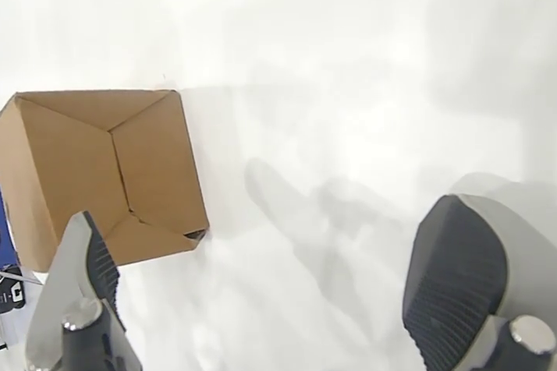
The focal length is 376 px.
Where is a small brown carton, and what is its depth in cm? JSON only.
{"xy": [104, 173], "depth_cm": 16.8}
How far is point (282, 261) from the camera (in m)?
0.176
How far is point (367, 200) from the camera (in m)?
0.139
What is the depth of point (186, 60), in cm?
20.0
